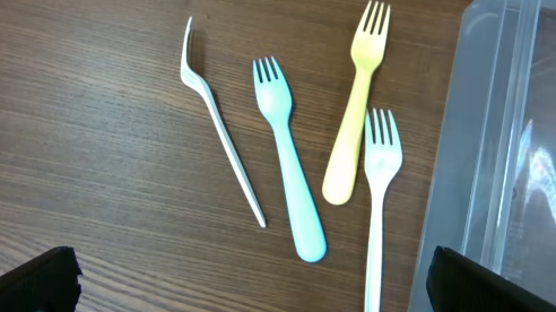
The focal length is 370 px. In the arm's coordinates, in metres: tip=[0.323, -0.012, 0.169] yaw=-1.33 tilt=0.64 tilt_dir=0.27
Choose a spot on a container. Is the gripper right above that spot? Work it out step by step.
Container: at (521, 204)
Where the gripper would land: (257, 225)
Gap right in the picture ~ 0.196 m
Gap up in the picture ~ 0.018 m
Picture right, in the arm's axes = (cos(yaw), sin(yaw)) = (cos(-1.33), sin(-1.33)) = (0.238, -0.971)
Picture up, in the arm's axes = (-sin(yaw), cos(yaw)) = (0.971, 0.238)
Move = gap right * picture right + gap up * picture up = 0.196 * (0.238, -0.971) + 0.018 * (0.971, 0.238) = (0.064, -0.186) m
New position = tip + move = (0.323, -0.012) + (0.064, -0.186) = (0.387, -0.198) m
Distance to move = sqrt(0.064**2 + (-0.186)**2) = 0.197 m
Lined up (within 0.02 m)? 0.197 >= 0.02, so no
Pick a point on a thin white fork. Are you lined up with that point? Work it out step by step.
Thin white fork: at (383, 149)
Where the gripper would land: (257, 225)
Gap right in the picture ~ 0.091 m
Gap up in the picture ~ 0.055 m
Picture right, in the arm's axes = (cos(yaw), sin(yaw)) = (cos(-1.33), sin(-1.33)) = (0.238, -0.971)
Picture up, in the arm's axes = (-sin(yaw), cos(yaw)) = (0.971, 0.238)
Move = gap right * picture right + gap up * picture up = 0.091 * (0.238, -0.971) + 0.055 * (0.971, 0.238) = (0.075, -0.075) m
New position = tip + move = (0.323, -0.012) + (0.075, -0.075) = (0.398, -0.087) m
Distance to move = sqrt(0.075**2 + (-0.075)**2) = 0.106 m
Lined up (within 0.02 m)? 0.106 >= 0.02, so no
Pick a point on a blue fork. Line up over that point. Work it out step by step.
Blue fork: at (270, 83)
Where the gripper would land: (257, 225)
Gap right in the picture ~ 0.008 m
Gap up in the picture ~ 0.105 m
Picture right, in the arm's axes = (cos(yaw), sin(yaw)) = (cos(-1.33), sin(-1.33)) = (0.238, -0.971)
Picture up, in the arm's axes = (-sin(yaw), cos(yaw)) = (0.971, 0.238)
Move = gap right * picture right + gap up * picture up = 0.008 * (0.238, -0.971) + 0.105 * (0.971, 0.238) = (0.104, 0.017) m
New position = tip + move = (0.323, -0.012) + (0.104, 0.017) = (0.427, 0.005) m
Distance to move = sqrt(0.104**2 + 0.017**2) = 0.105 m
Already lined up (within 0.02 m)? 0.105 >= 0.02, so no
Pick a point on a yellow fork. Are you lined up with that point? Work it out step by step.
Yellow fork: at (371, 36)
Where the gripper would land: (257, 225)
Gap right in the picture ~ 0.087 m
Gap up in the picture ~ 0.145 m
Picture right, in the arm's axes = (cos(yaw), sin(yaw)) = (cos(-1.33), sin(-1.33)) = (0.238, -0.971)
Picture up, in the arm's axes = (-sin(yaw), cos(yaw)) = (0.971, 0.238)
Move = gap right * picture right + gap up * picture up = 0.087 * (0.238, -0.971) + 0.145 * (0.971, 0.238) = (0.162, -0.050) m
New position = tip + move = (0.323, -0.012) + (0.162, -0.050) = (0.485, -0.062) m
Distance to move = sqrt(0.162**2 + (-0.050)**2) = 0.170 m
Lined up (within 0.02 m)? 0.170 >= 0.02, so no
